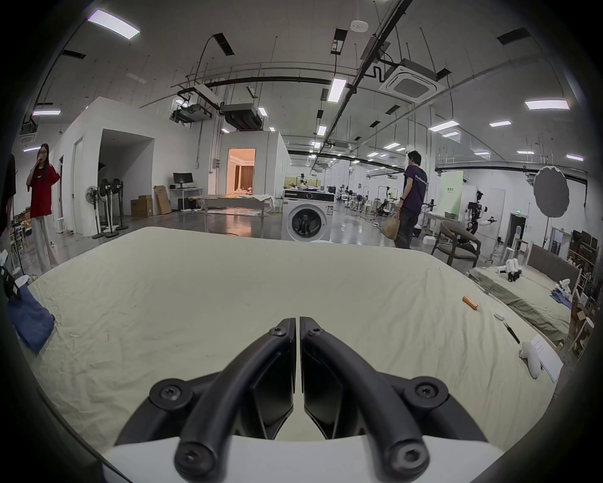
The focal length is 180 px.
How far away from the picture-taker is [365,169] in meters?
7.585

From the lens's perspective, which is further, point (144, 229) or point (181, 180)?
point (181, 180)

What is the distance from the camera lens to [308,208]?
2024 mm

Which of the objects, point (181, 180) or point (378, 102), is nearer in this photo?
point (181, 180)

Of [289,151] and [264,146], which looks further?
[289,151]

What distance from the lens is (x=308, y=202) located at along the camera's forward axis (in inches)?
78.87

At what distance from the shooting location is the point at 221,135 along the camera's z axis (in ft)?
19.081

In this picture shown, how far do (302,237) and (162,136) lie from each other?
5523 mm

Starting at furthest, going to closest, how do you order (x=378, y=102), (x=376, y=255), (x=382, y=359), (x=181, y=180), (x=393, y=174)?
(x=393, y=174) > (x=378, y=102) > (x=181, y=180) > (x=376, y=255) > (x=382, y=359)

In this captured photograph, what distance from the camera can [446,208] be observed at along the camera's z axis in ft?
13.253

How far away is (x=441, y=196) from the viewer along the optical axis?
432.7cm

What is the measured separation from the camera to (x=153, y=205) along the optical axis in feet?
13.181

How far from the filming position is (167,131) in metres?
3.862

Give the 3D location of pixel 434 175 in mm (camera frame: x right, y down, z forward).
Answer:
(5381, -2668, 5603)

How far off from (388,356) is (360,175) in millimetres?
8487

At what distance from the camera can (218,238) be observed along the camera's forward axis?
0.924 m

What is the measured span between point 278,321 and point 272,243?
59.4 cm

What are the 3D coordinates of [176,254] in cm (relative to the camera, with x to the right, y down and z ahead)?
(-54.0, 5.6, 65.0)

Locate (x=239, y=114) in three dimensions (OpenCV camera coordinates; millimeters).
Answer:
(-2007, -4119, 4627)

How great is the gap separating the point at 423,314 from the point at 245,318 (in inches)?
19.34

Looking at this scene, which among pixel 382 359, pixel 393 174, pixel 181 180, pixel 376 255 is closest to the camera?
pixel 382 359

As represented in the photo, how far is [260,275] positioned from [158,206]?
563.0 centimetres

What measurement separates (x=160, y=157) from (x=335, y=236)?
5577 millimetres
